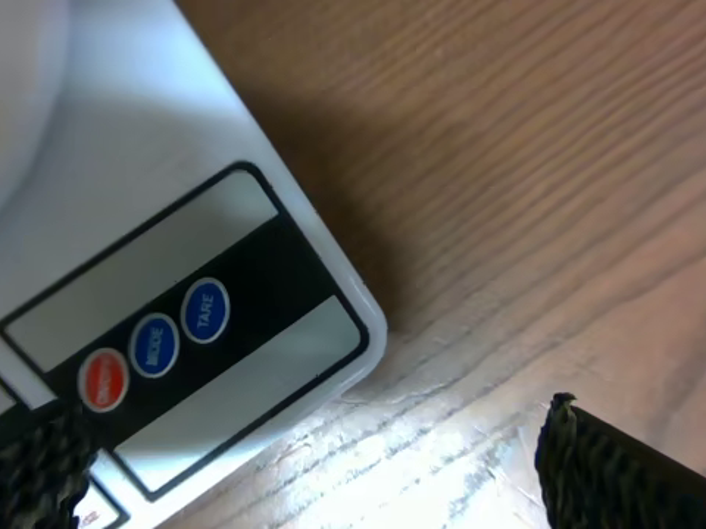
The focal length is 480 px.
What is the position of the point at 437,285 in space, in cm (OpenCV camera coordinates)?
(2.4, 0.6, 13.9)

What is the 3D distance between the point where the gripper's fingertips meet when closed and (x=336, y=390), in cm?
2.6

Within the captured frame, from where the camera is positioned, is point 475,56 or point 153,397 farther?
point 475,56

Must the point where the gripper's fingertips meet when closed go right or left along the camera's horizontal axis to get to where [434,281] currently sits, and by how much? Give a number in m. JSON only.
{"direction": "right", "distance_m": 0.030}

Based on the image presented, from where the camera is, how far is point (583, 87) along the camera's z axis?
5.71 inches

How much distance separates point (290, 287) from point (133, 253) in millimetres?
36

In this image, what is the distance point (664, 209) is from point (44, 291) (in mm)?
172

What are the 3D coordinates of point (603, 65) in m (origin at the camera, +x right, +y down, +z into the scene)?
(0.074, -0.059, 0.146)

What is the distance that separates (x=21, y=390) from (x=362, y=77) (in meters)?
0.116

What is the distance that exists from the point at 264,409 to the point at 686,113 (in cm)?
15.2

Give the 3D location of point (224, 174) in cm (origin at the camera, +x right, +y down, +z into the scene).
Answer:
(-2.9, -2.0, 10.6)

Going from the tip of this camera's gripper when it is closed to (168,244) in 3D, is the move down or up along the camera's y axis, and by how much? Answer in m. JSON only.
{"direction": "up", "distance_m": 0.038}

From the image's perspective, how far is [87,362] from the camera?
0.104 meters

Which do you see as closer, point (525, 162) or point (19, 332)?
point (19, 332)

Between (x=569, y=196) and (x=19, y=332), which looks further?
(x=569, y=196)

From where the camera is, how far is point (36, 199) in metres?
0.097

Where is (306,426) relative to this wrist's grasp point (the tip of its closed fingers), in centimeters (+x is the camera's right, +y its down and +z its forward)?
(-0.6, 1.2, 3.9)

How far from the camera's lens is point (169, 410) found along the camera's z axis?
0.110 metres

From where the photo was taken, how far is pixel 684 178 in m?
0.152

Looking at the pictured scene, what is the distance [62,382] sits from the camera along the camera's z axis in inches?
4.07

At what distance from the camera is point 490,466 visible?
5.70 inches

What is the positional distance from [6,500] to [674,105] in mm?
190

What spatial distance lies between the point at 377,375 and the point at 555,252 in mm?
64

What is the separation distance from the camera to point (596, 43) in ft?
0.477

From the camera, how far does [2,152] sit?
88 mm
